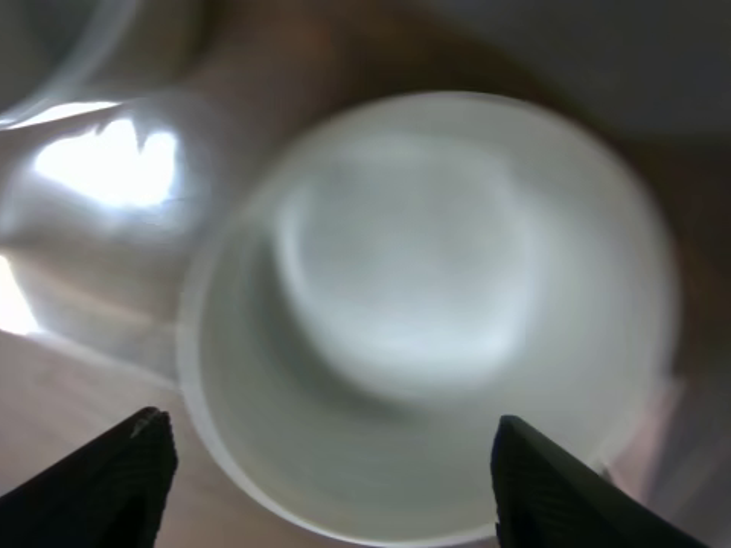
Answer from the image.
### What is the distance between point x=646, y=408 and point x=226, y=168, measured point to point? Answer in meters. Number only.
0.210

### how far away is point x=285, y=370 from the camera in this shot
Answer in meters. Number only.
0.191

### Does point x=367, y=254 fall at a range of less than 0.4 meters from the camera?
yes

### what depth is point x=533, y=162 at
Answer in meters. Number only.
0.185

